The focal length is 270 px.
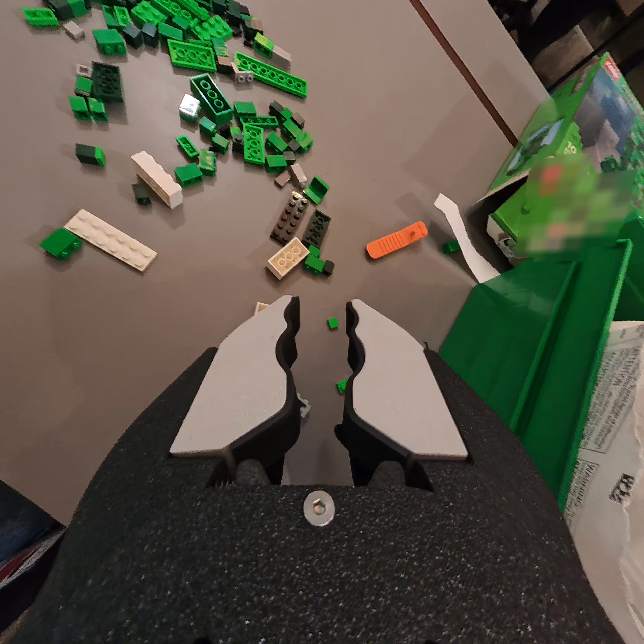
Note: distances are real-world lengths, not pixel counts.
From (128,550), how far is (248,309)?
16.6 cm

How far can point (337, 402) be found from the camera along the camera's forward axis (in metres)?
0.216

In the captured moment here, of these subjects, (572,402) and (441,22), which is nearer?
(572,402)

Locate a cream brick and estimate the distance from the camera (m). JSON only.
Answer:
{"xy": [288, 256], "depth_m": 0.212}

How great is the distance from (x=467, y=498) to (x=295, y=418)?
0.044m

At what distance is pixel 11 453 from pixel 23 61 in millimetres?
240

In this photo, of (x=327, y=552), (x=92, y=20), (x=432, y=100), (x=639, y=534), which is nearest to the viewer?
(x=327, y=552)

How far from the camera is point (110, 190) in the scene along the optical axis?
7.11 inches

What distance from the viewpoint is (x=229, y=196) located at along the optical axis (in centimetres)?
21.1

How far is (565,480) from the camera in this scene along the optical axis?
11.2 centimetres

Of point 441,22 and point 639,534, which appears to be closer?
point 639,534

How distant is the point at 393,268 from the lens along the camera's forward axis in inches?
10.26

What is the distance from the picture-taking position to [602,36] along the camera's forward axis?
228.4 centimetres

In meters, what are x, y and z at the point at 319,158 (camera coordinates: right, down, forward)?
(-0.003, -0.151, 0.249)

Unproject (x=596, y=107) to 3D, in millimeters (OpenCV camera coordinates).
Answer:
(315, -246, 310)

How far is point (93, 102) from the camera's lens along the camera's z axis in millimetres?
177

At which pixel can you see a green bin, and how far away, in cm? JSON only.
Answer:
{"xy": [543, 366], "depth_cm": 15.8}

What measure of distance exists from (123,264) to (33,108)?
0.112 m

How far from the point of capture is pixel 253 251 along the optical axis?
211 millimetres

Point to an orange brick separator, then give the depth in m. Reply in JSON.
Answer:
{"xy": [396, 240], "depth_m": 0.261}

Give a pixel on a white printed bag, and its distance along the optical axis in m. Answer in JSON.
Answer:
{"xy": [612, 453], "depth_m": 0.103}
